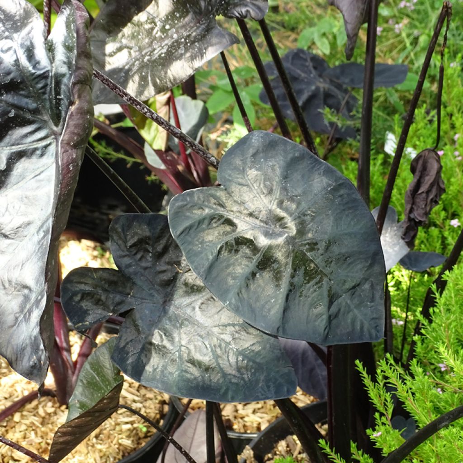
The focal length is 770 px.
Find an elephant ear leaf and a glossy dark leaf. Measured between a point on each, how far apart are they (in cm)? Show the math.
Elephant ear leaf: pixel (285, 244), depth ≈ 84.2 cm
Glossy dark leaf: pixel (175, 321), depth ≈ 92.1 cm
Difference across the image ≈ 15.7 cm
Depth difference = 92.1 - 84.2 = 7.9 cm
Total distance = sqrt(difference across the image^2 + depth difference^2) = sqrt(15.7^2 + 7.9^2) = 17.6 cm
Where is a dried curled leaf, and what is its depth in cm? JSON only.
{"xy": [422, 192], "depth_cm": 102.6}
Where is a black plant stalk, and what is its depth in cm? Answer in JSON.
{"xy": [409, 116], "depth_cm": 101.8}
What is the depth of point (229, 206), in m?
0.870
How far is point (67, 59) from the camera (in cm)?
84.0
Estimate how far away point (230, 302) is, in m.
0.813
